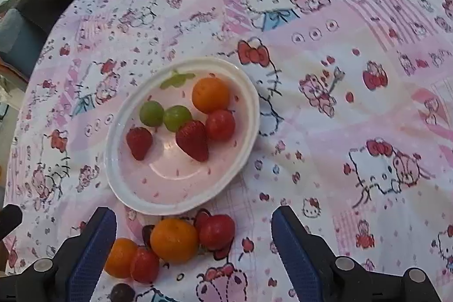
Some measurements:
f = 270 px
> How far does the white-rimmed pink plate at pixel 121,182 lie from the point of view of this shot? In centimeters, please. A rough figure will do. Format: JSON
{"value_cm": 31}
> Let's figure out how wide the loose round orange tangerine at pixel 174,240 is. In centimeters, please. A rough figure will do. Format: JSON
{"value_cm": 4}
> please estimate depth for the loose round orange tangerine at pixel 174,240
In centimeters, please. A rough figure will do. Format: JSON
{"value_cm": 22}
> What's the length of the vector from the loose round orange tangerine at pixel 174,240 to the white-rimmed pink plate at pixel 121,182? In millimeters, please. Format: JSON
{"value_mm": 113}
